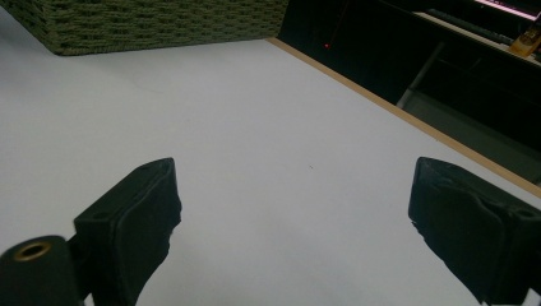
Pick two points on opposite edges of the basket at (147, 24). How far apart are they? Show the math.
Actual size ~ 36.4 cm
Edge pixels: (26, 28), (280, 28)
Apparent size = 280 - 26 = 254 px
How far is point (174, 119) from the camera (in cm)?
24.7
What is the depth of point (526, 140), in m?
1.461
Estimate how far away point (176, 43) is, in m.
0.364
